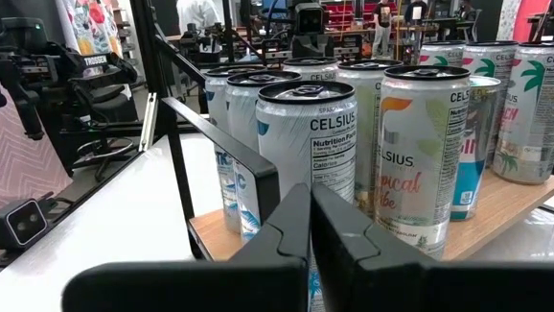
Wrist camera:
Question: Can you tell how far pixel 293,98 is from the camera, in cm?
Answer: 16 cm

Question: Can you tell how far pixel 152,235 is from the camera, in cm?
Answer: 39 cm

Question: Can you tell how far pixel 401,155 is from the camera, in cm?
Answer: 22 cm

Question: Can you tell how far pixel 77,227 is from the camera, in cm?
Answer: 43 cm

Question: Can you tell how far pixel 323,68 is from the camera, in cm?
Answer: 27 cm

Question: Can you tell how far pixel 295,16 is from the camera, in cm?
Answer: 57 cm

